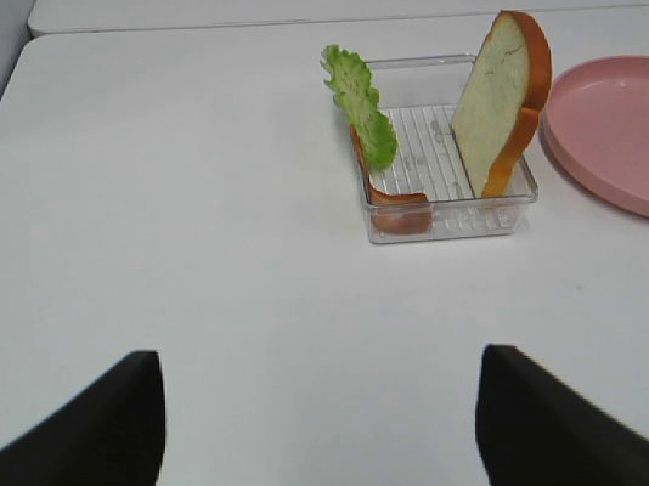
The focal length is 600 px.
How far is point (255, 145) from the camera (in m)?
0.57
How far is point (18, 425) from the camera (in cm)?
39.1
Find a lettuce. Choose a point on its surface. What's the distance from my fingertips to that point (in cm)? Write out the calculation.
Where the fingertips would meet: pixel (318, 389), depth ≈ 12.1 cm
Lettuce: pixel (357, 97), depth ≈ 53.6 cm
Ahead = object depth − fingertip depth = 53.6 − 12.1 = 41.5 cm
Right of the fingertips ≈ 3.5 cm
Down from the fingertips ≈ -15.2 cm
Distance = √(ahead² + right² + down²) = √(41.5² + 3.5² + (-15.2)²) = 44.3 cm
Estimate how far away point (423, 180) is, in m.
0.54
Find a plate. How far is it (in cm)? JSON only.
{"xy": [625, 118], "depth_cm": 58.1}
